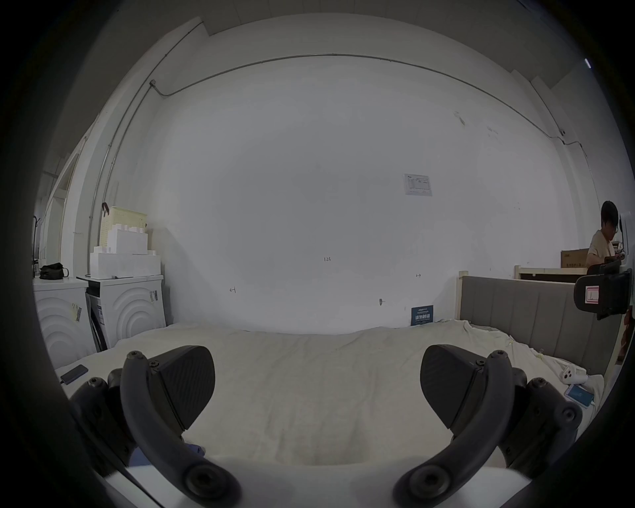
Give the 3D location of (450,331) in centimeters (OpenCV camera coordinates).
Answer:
(76.1, 44.1, 84.4)

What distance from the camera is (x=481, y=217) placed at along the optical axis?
3.714ft

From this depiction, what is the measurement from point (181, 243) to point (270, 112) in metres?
1.282

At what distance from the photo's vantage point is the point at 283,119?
4.011 ft

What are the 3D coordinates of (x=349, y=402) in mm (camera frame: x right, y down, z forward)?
(95, 448, 448)

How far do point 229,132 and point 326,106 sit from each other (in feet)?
2.737

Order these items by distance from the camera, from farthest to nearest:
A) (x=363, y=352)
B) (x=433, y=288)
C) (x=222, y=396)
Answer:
(x=433, y=288) → (x=363, y=352) → (x=222, y=396)

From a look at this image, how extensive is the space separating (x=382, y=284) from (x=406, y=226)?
16.61 inches

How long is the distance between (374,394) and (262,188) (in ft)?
4.229

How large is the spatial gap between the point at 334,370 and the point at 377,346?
0.298 meters

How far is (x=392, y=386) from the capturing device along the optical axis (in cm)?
49.8

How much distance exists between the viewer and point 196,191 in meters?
1.225

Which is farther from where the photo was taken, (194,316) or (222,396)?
(194,316)

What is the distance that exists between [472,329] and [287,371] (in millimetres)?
982

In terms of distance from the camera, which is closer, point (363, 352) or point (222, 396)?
point (222, 396)

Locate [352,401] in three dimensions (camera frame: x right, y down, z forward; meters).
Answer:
(0.105, 0.449, 0.454)

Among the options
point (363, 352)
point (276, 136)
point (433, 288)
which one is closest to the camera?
point (363, 352)

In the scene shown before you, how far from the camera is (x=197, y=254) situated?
3.938 feet

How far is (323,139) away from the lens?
1.201m

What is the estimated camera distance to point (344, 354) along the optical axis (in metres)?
0.784

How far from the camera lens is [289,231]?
118.1cm

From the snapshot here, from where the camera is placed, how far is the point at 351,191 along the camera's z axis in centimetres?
117.9

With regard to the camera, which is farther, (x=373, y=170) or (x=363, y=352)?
(x=373, y=170)
